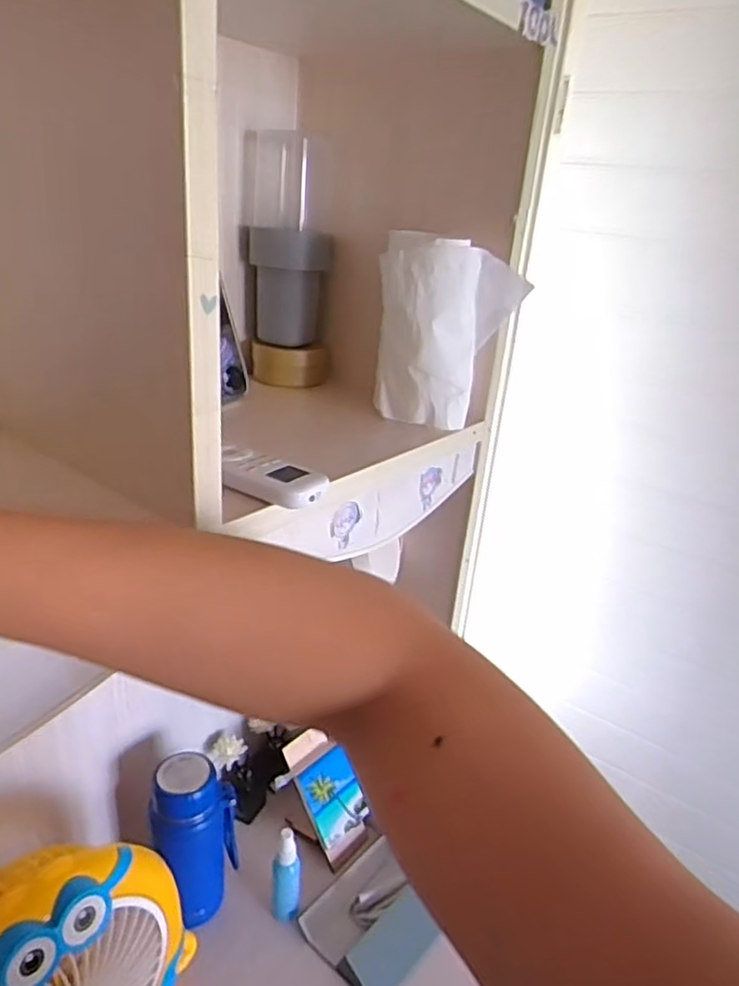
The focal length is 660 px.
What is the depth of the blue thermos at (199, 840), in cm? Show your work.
Opposite edges: (184, 752), (197, 929)
True span across the line of sight ~ 19.7 cm
Apparent span = sqrt((197 - 184)**2 + (929 - 752)**2) = 177 px
Depth = focal length * true span / apparent span = 660 * 19.7 / 177 = 73.5 cm
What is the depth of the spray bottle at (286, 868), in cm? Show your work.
Opposite edges: (288, 827), (286, 922)
True span across the line of sight ~ 10.8 cm
Apparent span = sqrt((288 - 286)**2 + (922 - 827)**2) = 95 px
Depth = focal length * true span / apparent span = 660 * 10.8 / 95 = 75.0 cm
